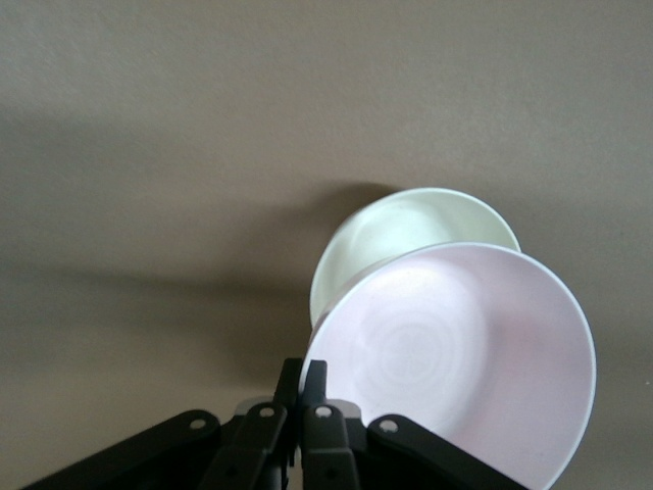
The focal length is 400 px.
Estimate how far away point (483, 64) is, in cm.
22.2
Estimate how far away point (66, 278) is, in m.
0.224
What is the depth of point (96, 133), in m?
0.207
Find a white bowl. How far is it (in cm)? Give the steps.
Pixel: (409, 219)
Opposite edges: (314, 273), (492, 208)
Size in the image = sqrt((492 - 314)**2 + (273 - 208)**2) = 189 px
True size ~ 10.4 cm
Distance = focal length * true size / size in the image = 400 * 10.4 / 189 = 22.0 cm
